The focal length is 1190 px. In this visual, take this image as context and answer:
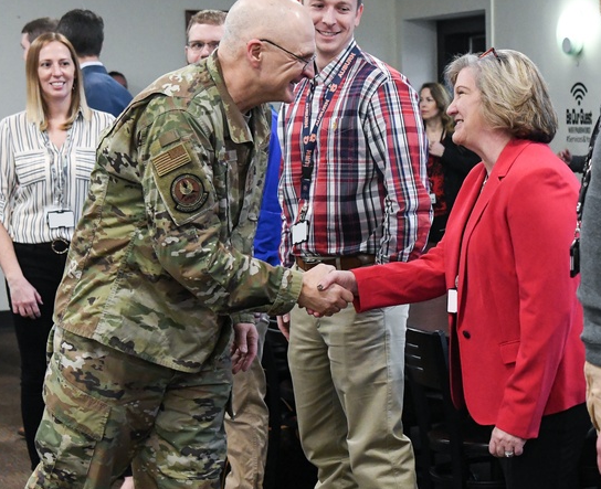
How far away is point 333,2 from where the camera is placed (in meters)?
3.43

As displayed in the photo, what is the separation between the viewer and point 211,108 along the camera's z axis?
2666mm

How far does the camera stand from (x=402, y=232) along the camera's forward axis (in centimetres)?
325

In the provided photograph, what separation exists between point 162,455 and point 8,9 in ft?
24.4

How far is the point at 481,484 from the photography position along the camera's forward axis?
362 cm

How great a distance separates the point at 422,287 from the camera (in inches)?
116

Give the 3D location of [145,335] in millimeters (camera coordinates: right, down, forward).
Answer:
(-348, 205, 2711)

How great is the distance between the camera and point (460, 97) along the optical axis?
2725 mm

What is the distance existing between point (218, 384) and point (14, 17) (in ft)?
24.2

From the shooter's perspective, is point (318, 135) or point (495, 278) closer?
point (495, 278)

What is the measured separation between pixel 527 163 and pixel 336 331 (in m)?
0.89

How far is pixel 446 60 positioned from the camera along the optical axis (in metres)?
10.8

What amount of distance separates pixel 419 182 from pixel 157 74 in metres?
7.14

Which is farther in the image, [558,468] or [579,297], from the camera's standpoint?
[558,468]

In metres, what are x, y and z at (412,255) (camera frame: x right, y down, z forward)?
(0.31, 0.03, 3.30)

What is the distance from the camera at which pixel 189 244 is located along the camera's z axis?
258 centimetres

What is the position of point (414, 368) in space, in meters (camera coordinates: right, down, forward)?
(0.36, 0.39, 3.75)

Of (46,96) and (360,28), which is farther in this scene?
(360,28)

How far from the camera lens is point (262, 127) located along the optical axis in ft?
9.39

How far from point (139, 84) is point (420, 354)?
6.88 m

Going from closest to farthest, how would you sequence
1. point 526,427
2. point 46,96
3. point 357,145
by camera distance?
1. point 526,427
2. point 357,145
3. point 46,96

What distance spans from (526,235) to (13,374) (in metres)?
5.71

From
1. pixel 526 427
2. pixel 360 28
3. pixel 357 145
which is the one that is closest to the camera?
pixel 526 427
